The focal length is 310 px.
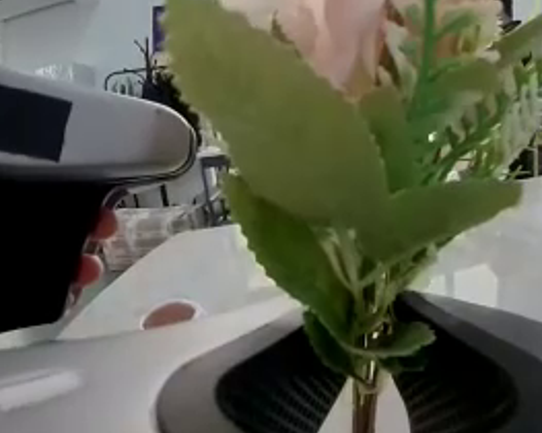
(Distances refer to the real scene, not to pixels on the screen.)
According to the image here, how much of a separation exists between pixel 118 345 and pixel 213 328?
0.111 m

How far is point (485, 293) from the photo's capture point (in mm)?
297

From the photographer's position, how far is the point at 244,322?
0.372 meters

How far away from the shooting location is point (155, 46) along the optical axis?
275.3cm

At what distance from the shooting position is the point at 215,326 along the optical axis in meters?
0.374

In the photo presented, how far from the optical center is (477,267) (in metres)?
0.353

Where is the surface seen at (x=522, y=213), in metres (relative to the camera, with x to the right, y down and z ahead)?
(0.453, 0.015, 0.455)

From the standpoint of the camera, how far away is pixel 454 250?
0.407 meters

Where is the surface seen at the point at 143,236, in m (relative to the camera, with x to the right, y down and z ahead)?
(-0.880, 0.149, 2.260)

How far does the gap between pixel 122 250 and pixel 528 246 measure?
249.9cm

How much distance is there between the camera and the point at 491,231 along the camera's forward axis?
0.425 m

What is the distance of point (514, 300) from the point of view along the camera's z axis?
270mm

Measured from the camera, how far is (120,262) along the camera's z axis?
8.056ft

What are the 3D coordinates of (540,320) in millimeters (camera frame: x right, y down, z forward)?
(246, 117, 228)
